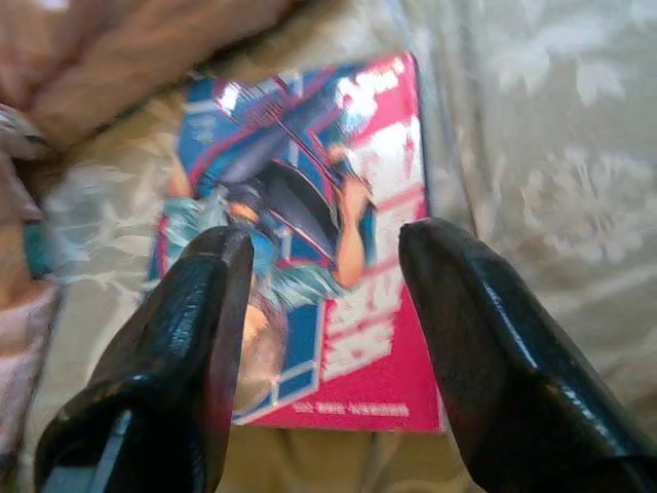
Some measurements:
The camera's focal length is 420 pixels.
(1) How far does the camera sit from the spot at pixel column 596, row 81? Use a full sentence.
Solution: The photo places the spot at pixel column 596, row 81 at a depth of 9 in.
(2) What's the distance to the spot at pixel column 70, row 186 from the camera position? Use a full sentence.
Solution: The spot at pixel column 70, row 186 is at a depth of 11 in.
(3) For the spot at pixel column 214, row 333 and the spot at pixel column 362, row 34, whose distance to the camera is larger? Use a full sentence.
Solution: From the camera's viewpoint, the farther of the spot at pixel column 214, row 333 and the spot at pixel column 362, row 34 is the spot at pixel column 362, row 34.
